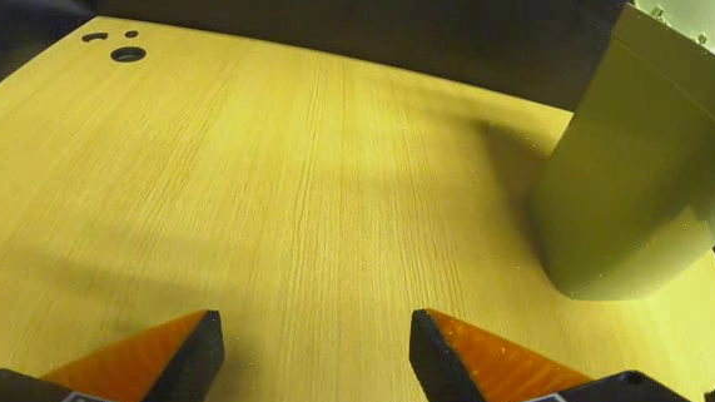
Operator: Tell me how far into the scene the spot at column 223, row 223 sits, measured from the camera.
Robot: ~33.6 centimeters
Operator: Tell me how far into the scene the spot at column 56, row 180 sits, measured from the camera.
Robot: ~30.0 centimeters
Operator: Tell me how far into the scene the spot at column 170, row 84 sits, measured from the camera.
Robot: ~46.9 centimeters
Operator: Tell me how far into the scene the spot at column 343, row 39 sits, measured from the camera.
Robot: ~58.2 centimeters
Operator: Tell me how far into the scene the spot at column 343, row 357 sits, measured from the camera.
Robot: ~27.6 centimeters
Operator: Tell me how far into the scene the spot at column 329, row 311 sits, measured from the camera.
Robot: ~30.3 centimeters
